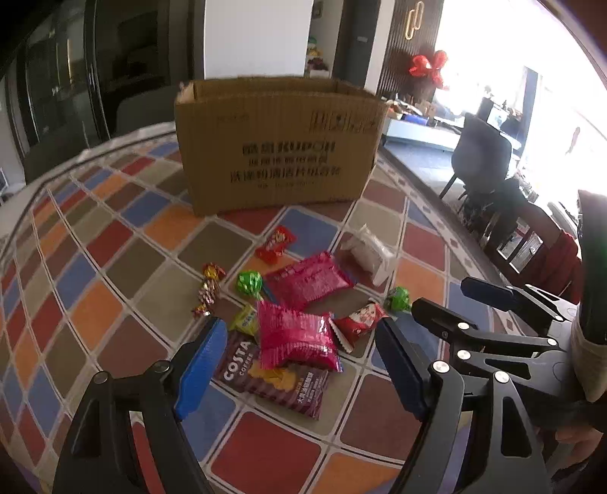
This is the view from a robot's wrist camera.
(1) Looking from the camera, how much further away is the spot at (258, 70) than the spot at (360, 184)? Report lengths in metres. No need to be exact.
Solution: Roughly 0.71m.
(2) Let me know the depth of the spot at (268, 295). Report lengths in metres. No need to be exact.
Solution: Estimated at 0.21m.
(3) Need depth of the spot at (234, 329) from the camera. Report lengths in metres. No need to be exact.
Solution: 0.19m from the camera.
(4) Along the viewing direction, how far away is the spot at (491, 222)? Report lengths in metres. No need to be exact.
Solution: Estimated at 0.41m.
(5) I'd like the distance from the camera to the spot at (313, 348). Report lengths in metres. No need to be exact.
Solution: Looks like 0.16m.
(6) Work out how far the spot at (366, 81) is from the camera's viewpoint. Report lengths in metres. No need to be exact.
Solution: Around 2.01m.
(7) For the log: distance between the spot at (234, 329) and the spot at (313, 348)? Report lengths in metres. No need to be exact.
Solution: Roughly 0.07m in a straight line.
